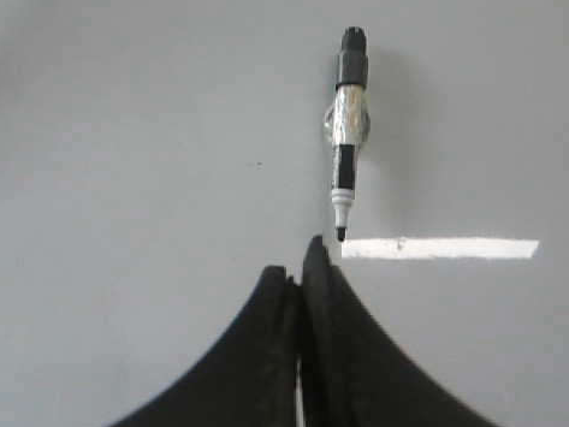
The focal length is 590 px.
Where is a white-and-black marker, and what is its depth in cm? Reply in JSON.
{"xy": [347, 120], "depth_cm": 35.9}
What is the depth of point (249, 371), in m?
0.08
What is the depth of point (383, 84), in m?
0.39
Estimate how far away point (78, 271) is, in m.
0.36
